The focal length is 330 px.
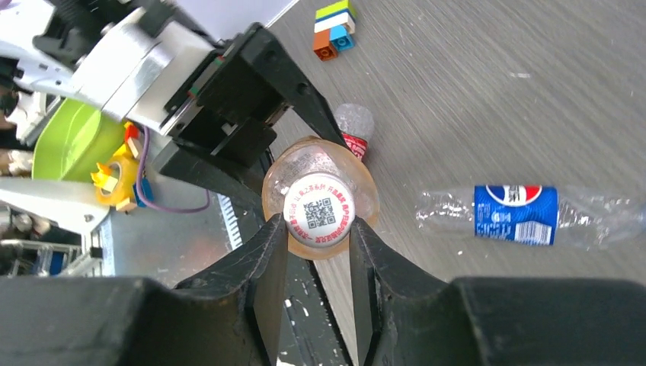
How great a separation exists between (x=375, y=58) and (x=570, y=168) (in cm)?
32.1

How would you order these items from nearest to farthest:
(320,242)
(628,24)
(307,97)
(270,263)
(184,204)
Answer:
(270,263) → (320,242) → (307,97) → (628,24) → (184,204)

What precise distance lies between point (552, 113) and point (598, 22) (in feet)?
0.404

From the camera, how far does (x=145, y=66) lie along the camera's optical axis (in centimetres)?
15.0

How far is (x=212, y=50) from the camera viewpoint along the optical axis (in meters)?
0.199

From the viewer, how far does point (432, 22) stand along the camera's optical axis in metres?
0.505

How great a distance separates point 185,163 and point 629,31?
494 mm

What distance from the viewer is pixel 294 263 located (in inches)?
20.20

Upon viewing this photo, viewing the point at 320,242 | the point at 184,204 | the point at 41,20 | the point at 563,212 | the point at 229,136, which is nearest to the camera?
the point at 320,242

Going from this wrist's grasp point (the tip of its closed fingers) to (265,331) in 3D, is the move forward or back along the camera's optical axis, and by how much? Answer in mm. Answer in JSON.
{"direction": "back", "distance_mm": 69}

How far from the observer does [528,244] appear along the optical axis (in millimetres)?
353

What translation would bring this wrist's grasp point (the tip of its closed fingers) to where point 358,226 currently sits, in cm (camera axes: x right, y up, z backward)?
(1.6, 0.1, 2.6)

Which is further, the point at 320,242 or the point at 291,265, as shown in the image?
the point at 291,265

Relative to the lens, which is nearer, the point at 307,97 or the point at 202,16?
the point at 307,97

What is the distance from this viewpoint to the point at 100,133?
785 millimetres

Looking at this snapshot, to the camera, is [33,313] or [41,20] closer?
[33,313]

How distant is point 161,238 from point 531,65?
0.717m

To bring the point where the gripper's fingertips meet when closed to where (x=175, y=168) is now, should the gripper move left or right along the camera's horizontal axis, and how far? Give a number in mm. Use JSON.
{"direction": "left", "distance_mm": 90}

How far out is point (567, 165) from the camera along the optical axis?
369mm

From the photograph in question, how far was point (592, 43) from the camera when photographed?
38.9cm

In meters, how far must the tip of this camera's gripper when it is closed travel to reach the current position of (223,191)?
0.108

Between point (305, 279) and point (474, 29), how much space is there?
43.9cm

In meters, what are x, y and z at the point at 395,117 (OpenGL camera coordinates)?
(0.106, 0.099, -0.493)

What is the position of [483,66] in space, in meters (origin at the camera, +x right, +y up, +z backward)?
(0.217, 0.160, -0.447)

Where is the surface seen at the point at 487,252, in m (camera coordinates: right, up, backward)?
(0.191, -0.081, -0.386)

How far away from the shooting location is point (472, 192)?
36.0 centimetres
